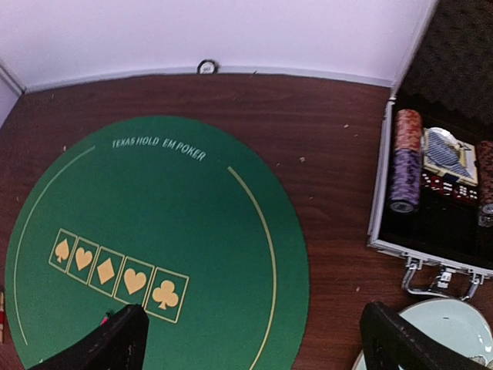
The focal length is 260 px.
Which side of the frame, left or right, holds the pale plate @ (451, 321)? Right
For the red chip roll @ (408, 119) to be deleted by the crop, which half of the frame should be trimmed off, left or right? Right
